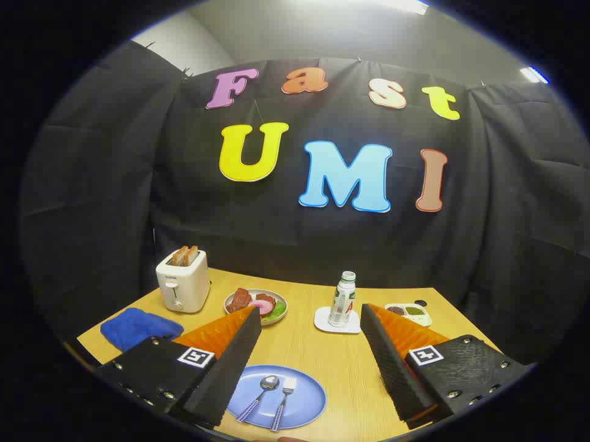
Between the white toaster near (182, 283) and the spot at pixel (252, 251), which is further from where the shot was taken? spot at pixel (252, 251)
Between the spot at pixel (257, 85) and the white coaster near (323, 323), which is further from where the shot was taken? spot at pixel (257, 85)
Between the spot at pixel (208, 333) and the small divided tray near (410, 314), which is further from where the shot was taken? small divided tray near (410, 314)
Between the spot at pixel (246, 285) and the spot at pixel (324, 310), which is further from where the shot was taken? spot at pixel (246, 285)
